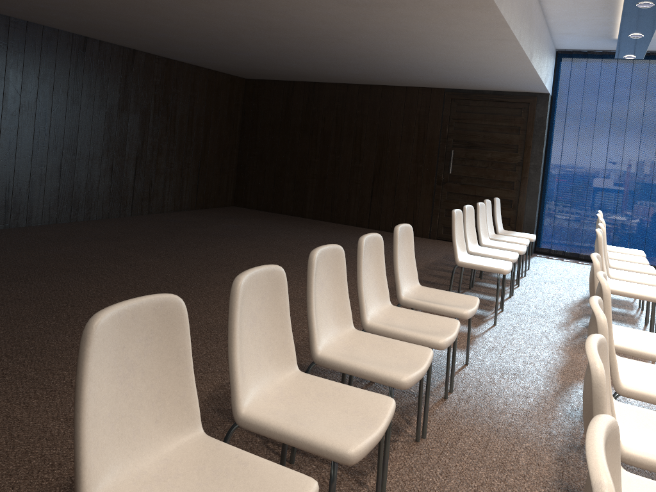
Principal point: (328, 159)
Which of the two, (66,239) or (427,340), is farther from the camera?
(66,239)

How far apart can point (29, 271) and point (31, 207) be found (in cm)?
226

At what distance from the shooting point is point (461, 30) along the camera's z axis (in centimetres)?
483

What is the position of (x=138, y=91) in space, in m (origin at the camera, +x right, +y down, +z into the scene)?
(-2.80, -1.00, 8.30)

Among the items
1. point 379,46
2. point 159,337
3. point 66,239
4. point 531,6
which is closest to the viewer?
point 159,337

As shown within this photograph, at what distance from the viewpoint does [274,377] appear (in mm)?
2098

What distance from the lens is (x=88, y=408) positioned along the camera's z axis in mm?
1361

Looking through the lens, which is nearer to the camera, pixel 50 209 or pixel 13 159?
pixel 13 159

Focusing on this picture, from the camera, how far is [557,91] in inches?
337

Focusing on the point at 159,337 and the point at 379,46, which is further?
the point at 379,46

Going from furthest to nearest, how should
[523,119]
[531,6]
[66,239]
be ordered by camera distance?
[523,119] → [66,239] → [531,6]

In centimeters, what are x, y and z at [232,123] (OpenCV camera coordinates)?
(-179, -67, 1048)

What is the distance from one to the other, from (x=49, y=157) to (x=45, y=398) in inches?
195

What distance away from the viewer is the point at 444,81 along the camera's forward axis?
822 cm

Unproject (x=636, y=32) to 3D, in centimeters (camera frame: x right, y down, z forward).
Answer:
(337, -138, 613)

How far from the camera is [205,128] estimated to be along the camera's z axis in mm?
9804

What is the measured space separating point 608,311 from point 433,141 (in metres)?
6.77

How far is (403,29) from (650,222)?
5335 millimetres

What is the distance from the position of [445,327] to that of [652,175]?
6.45 meters

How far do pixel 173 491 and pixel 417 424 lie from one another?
155cm

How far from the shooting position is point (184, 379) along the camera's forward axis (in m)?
1.67

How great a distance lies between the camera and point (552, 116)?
857 cm

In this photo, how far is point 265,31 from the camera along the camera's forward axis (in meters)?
5.75
